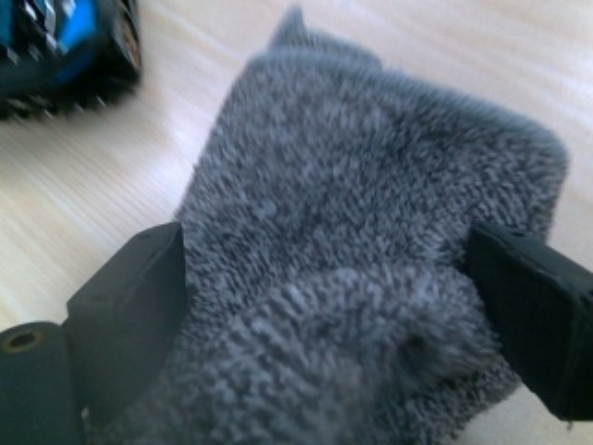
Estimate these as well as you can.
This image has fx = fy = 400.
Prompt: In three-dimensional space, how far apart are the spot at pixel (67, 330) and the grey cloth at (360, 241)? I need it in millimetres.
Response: About 68 millimetres

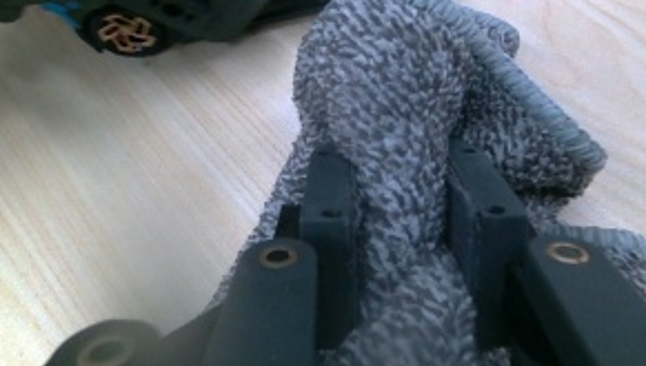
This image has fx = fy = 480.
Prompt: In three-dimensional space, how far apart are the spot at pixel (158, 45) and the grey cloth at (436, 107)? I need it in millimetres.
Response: About 105 millimetres

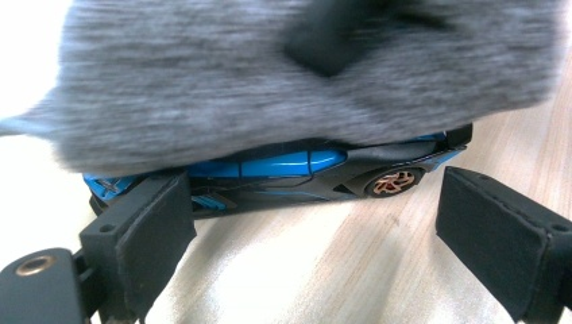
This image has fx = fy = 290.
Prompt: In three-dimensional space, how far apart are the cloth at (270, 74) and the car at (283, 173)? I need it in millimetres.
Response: About 36 millimetres

